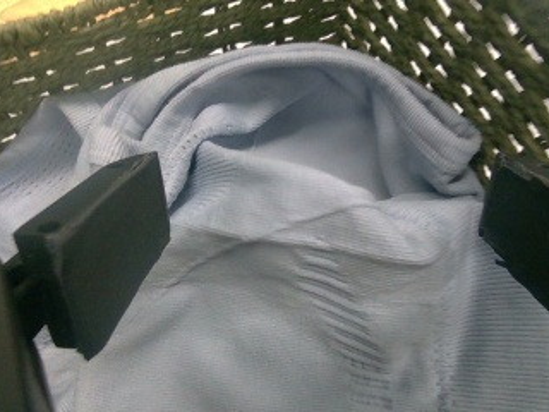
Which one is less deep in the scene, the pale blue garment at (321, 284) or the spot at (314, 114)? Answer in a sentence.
Comparing the pale blue garment at (321, 284) with the spot at (314, 114), the nearer to the camera is the pale blue garment at (321, 284).

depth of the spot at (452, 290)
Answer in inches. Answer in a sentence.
In this image, the depth of the spot at (452, 290) is roughly 4.3in.

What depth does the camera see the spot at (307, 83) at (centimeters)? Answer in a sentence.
From where the picture was taken, the spot at (307, 83) is about 15.1cm away.

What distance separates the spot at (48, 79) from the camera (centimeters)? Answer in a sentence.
The range from the camera to the spot at (48, 79) is 16.1cm.

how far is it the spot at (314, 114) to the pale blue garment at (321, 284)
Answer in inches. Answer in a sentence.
A straight line from the spot at (314, 114) to the pale blue garment at (321, 284) would be 3.2in long.

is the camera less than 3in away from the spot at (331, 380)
no

